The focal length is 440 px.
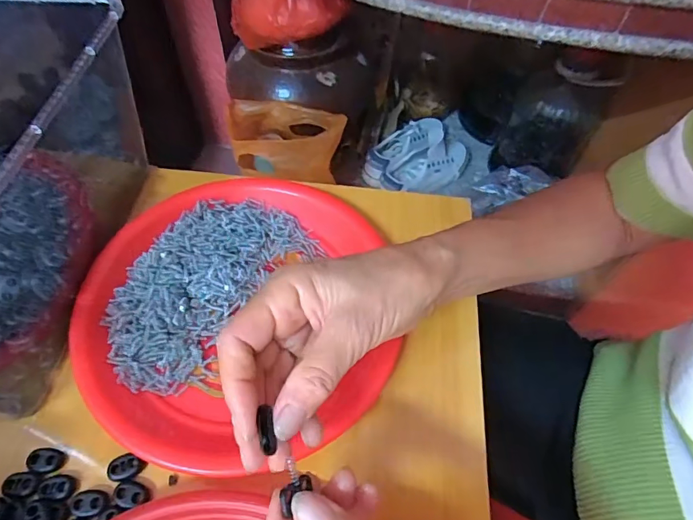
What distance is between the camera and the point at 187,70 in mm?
980

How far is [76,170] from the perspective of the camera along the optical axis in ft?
1.138

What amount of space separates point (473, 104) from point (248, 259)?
0.908 meters

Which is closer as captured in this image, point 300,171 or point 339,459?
point 339,459

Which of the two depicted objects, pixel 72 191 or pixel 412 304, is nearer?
pixel 412 304

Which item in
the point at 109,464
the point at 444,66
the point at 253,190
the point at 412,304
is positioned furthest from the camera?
the point at 444,66

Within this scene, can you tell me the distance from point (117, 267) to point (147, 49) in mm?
793

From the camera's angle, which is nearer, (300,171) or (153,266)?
(153,266)

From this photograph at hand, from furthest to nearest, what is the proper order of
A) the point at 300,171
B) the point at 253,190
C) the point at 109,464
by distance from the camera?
1. the point at 300,171
2. the point at 253,190
3. the point at 109,464

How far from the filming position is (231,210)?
0.372 metres

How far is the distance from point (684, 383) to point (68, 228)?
407 millimetres

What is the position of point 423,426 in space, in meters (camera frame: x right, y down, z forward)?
(0.049, 0.109, 0.297)

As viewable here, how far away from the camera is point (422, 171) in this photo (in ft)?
3.231

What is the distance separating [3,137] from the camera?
18.00 inches

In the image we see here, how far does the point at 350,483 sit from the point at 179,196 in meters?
0.270

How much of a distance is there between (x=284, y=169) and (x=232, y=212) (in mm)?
434

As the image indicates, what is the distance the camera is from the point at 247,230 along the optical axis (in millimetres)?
366

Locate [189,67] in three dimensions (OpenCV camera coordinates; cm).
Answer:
(-35.4, -43.3, 97.4)

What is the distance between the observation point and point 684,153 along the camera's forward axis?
29.1 cm

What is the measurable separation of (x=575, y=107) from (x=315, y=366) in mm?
786

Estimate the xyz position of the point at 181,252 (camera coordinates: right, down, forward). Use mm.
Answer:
(-130, -6, 339)

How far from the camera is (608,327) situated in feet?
2.712

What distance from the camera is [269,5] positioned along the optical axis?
720 mm
